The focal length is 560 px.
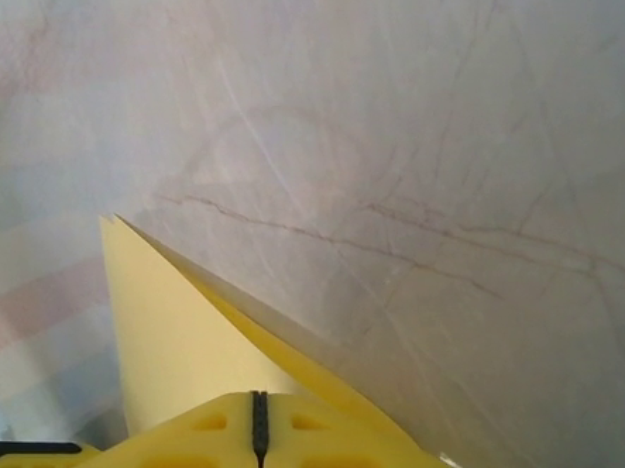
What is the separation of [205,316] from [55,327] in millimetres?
114

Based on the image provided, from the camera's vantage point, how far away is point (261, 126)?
0.090 metres

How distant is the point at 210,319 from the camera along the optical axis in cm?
11.9

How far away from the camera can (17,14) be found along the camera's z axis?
0.455 ft

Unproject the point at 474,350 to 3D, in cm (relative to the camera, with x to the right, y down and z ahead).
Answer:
(2.2, 1.6, 7.7)

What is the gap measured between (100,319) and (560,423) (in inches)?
5.39

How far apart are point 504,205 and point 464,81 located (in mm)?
15

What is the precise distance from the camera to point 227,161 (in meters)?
0.099

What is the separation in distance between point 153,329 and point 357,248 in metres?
0.079

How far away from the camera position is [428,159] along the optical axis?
0.072 m

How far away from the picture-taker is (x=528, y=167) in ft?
0.210

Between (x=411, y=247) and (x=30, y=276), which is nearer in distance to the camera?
(x=411, y=247)

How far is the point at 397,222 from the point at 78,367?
16.7 centimetres

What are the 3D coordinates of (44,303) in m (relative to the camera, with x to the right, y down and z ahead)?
(-0.104, 0.027, 0.205)

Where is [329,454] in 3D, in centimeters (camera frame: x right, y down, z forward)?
(0.2, 2.8, 7.2)

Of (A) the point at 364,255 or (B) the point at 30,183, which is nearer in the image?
(A) the point at 364,255

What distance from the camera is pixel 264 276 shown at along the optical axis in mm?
103

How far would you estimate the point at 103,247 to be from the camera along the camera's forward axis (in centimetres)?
14.9

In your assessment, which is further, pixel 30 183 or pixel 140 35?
pixel 30 183

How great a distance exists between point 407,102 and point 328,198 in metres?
0.021

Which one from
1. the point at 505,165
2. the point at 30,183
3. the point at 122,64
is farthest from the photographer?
the point at 30,183

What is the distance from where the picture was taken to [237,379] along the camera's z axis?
11.9 cm

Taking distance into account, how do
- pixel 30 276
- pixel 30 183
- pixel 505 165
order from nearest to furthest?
1. pixel 505 165
2. pixel 30 183
3. pixel 30 276
